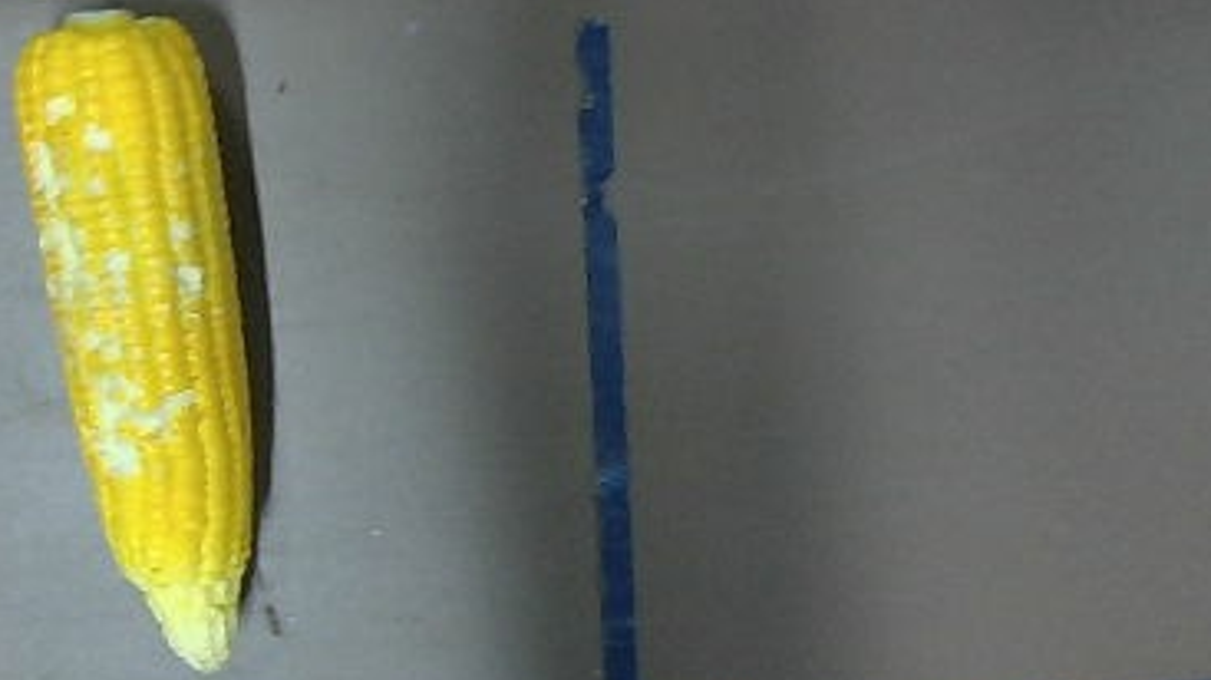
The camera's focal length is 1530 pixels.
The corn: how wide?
Around 4.5 centimeters across.
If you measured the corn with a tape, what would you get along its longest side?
Maybe 18.3 centimeters.
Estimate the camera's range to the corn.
Somewhere near 37.8 centimeters.
